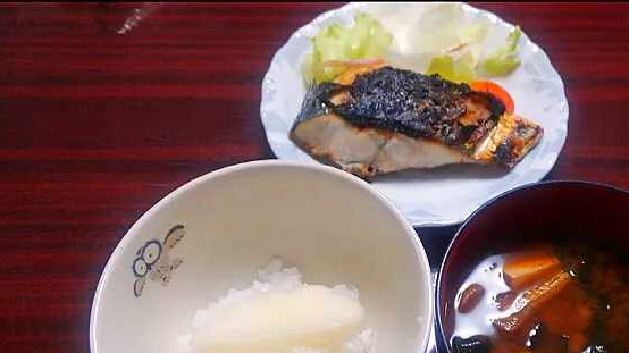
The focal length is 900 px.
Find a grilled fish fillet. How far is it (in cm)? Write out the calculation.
Position in the image: (408, 123)
Endpoints: (296, 118), (542, 132)
Size in pixels = √((542 - 296)² + (132 - 118)²) = 246 px
Actual size ≈ 12.5 cm
Distance from the camera = focal length × actual size / size in pixels = 900 × 12.5 / 246 = 45.7 cm
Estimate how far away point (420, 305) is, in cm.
32.3
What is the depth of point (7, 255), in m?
0.394
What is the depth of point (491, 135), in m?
0.456
